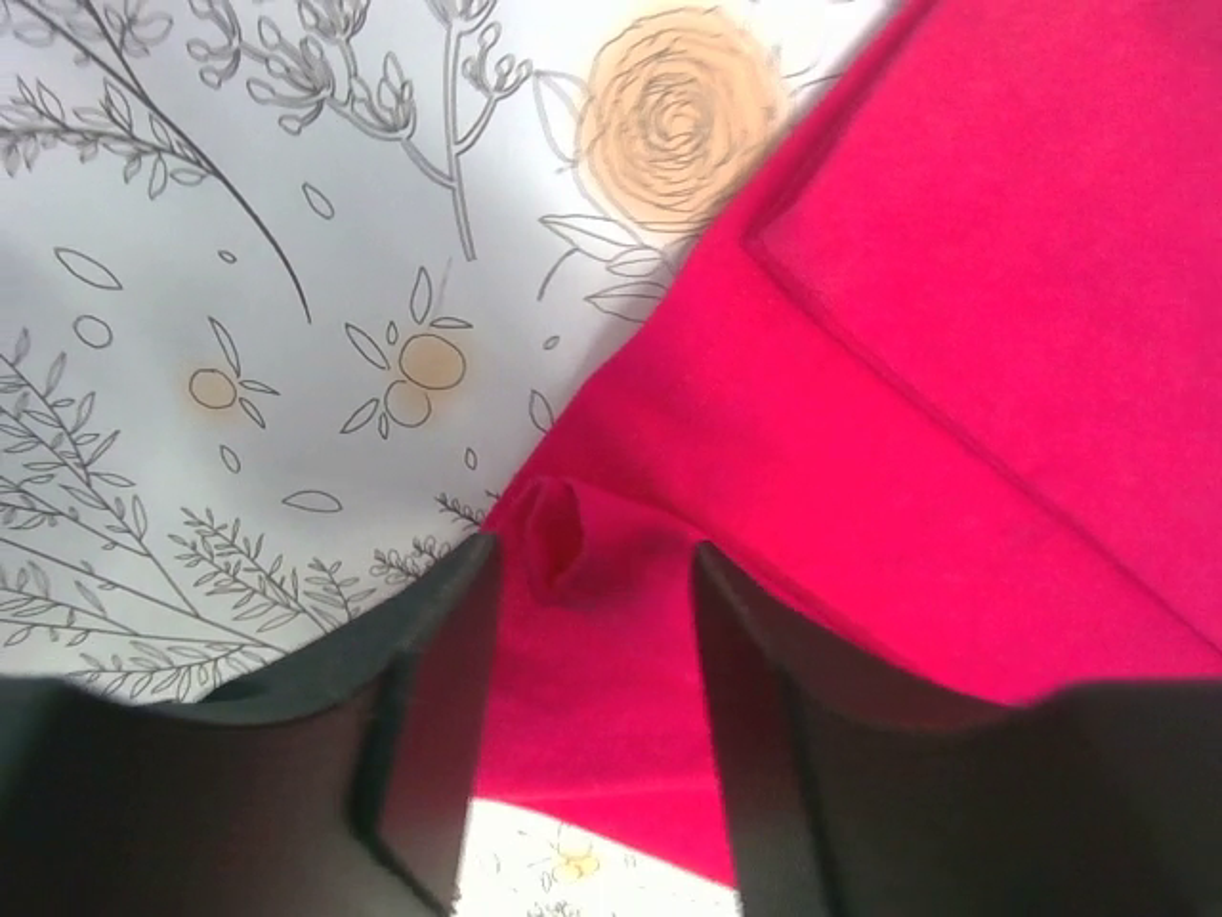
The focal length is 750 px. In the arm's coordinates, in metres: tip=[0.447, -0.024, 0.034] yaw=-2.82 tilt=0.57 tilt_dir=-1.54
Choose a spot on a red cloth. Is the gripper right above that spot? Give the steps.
Red cloth: pixel (923, 381)
Spot straight below the gripper: (582, 538)
Gap right in the picture ~ 0.076 m
Gap up in the picture ~ 0.029 m
Picture right, in the arm's axes = (cos(yaw), sin(yaw)) = (cos(-2.82), sin(-2.82)) = (-0.949, -0.316)
Picture up, in the arm's axes = (-sin(yaw), cos(yaw)) = (0.316, -0.949)
Move = gap right * picture right + gap up * picture up = 0.076 * (-0.949, -0.316) + 0.029 * (0.316, -0.949) = (-0.063, -0.052) m
New position = tip + move = (0.447, -0.024) + (-0.063, -0.052) = (0.384, -0.076) m
Distance to move = sqrt((-0.063)**2 + (-0.052)**2) = 0.082 m
Lined up (within 0.02 m)? 0.082 >= 0.02, so no
